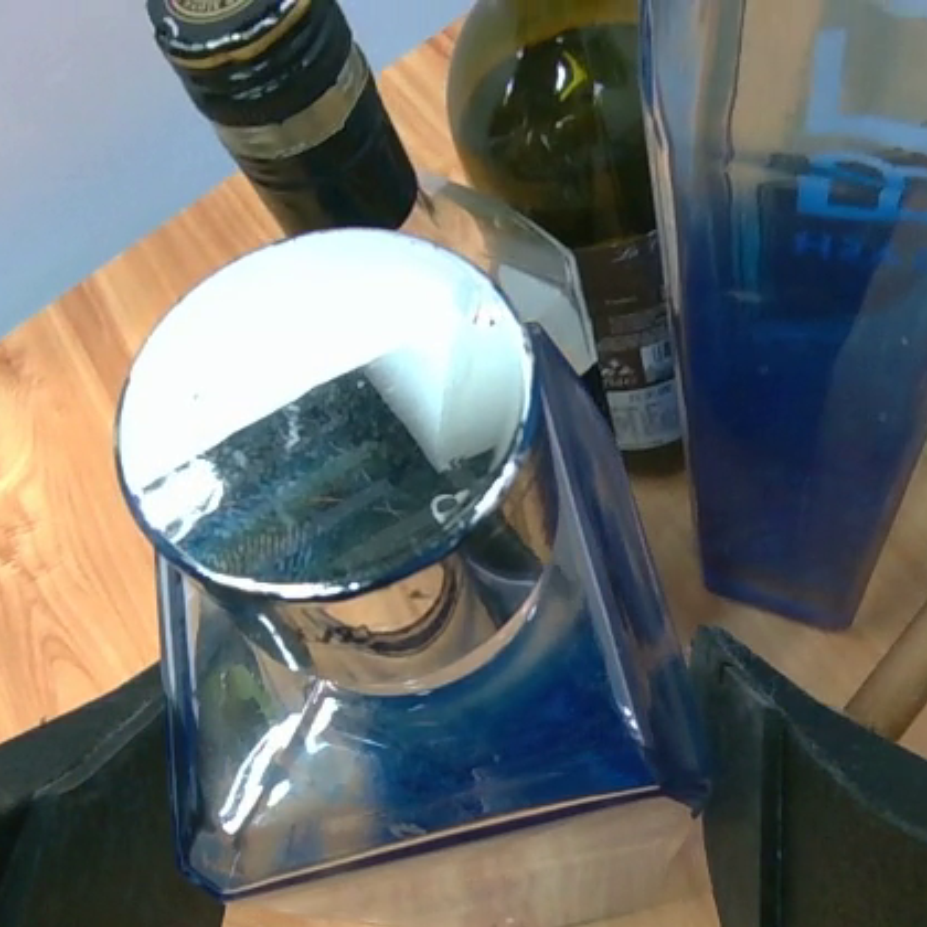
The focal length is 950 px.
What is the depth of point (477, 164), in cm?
25.2
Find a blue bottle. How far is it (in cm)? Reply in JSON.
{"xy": [442, 751], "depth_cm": 9.5}
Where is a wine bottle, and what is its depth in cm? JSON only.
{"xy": [546, 60], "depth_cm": 23.3}
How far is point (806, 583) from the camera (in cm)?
31.7
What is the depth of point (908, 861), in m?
0.066
